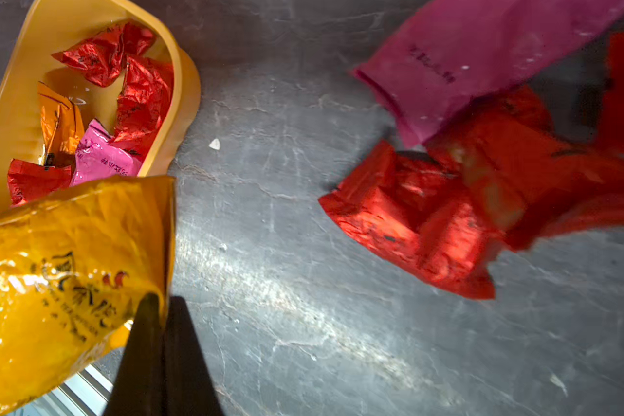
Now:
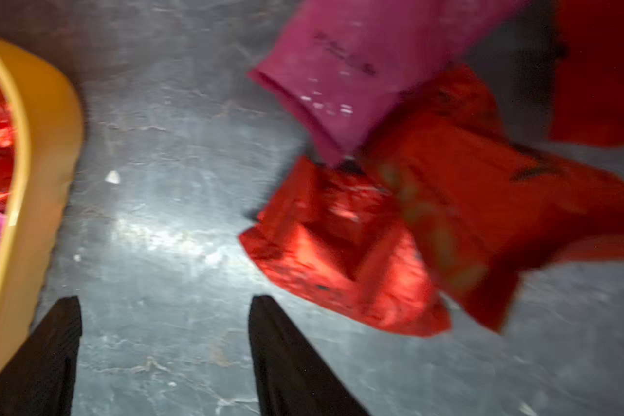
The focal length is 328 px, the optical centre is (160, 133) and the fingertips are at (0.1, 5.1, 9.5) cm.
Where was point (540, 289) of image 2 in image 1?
[576, 276]
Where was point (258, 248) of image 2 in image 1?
[336, 207]
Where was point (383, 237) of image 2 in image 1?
[444, 205]
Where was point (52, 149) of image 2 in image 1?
[186, 106]
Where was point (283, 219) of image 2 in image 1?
[361, 185]
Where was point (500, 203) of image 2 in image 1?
[540, 170]
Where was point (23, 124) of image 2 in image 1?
[179, 82]
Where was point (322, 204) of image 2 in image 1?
[395, 179]
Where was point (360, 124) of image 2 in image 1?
[436, 116]
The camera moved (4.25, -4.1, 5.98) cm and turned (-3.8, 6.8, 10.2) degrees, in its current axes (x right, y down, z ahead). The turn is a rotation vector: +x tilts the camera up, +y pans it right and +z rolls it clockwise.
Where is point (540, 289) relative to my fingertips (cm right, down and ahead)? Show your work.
In image 1: (576, 276)
Lens distortion: small
With the camera's turn undone = (576, 276) rotated by (3.8, -6.8, -10.2) degrees = (495, 174)
Disparity in y = 174 - 289 = -115 px
Pixels from centre = 174 - 133 = 41 px
Depth = (focal length * move down - pixels from centre * move ahead) / disparity = (328 * (-4.1) - 41 * 5.98) / (-115) = (-1344.8 - 245.18) / (-115) = -1589.98 / (-115) = 13.8 cm
Right of the camera: about 16.1 cm
Down from the camera: about 6.1 cm
Offset = (right, down, depth) - fingertips = (16.1, 6.1, 13.8) - (0.1, 5.1, 9.5) = (16.0, 1.0, 4.3) cm
Between the fingers? no
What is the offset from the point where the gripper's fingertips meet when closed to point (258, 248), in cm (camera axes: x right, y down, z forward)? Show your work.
In image 1: (336, 207)
Lens distortion: small
With the camera's turn undone = (336, 207) rotated by (3.8, -6.8, -10.2) degrees = (295, 154)
Disparity in y = 154 - 248 = -94 px
Pixels from centre = 154 - 133 = 21 px
Depth = (focal length * move down - pixels from centre * move ahead) / disparity = (328 * (-4.1) - 21 * 5.98) / (-94) = (-1344.8 - 125.58) / (-94) = -1470.38 / (-94) = 15.6 cm
Right of the camera: about 4.7 cm
Down from the camera: about 5.1 cm
Offset = (right, down, depth) - fingertips = (4.7, 5.1, 15.6) - (0.1, 5.1, 9.5) = (4.6, 0.0, 6.1) cm
Between the fingers? no
